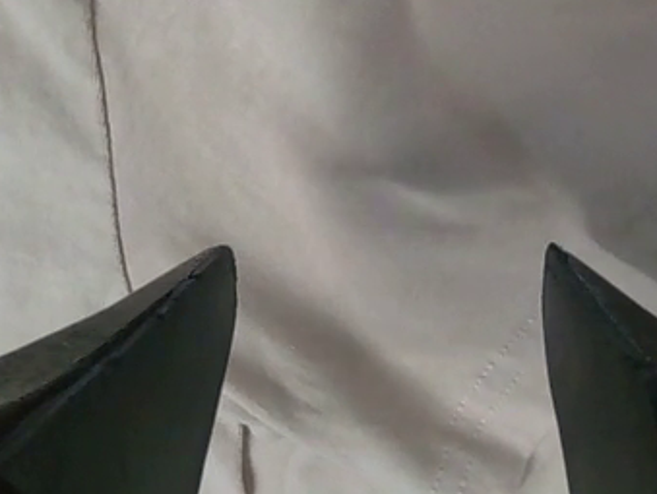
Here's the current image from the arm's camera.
If I'm looking through this camera, how far away is pixel (318, 291)? Use a full sentence.
By my estimate, pixel (318, 291) is 20.1 centimeters from the camera.

If I'm looking through this camera, how far away is pixel (241, 450)? Use a full sentence.
By my estimate, pixel (241, 450) is 23.9 centimeters from the camera.

If I'm looking through this camera, how far away is pixel (260, 64)? Use a full sentence.
By my estimate, pixel (260, 64) is 17.3 centimeters from the camera.

If I'm looking through this camera, how far away is pixel (485, 372)? Use a full sentence.
By my estimate, pixel (485, 372) is 20.0 centimeters from the camera.

If I'm looking through this camera, how far away is pixel (351, 248)? Use a full sentence.
By my estimate, pixel (351, 248) is 19.2 centimeters from the camera.

If I'm looking through this camera, how far away is pixel (429, 6)? Use a full sentence.
By my estimate, pixel (429, 6) is 15.5 centimeters from the camera.

Depth of pixel (105, 35) from the viewer? Use a full sentence.
The camera's distance to pixel (105, 35) comes out to 18.1 centimeters.

Pixel (351, 248) is how far from pixel (429, 6)? Use a full sentence.
The Euclidean distance from pixel (429, 6) to pixel (351, 248) measures 6.4 centimeters.

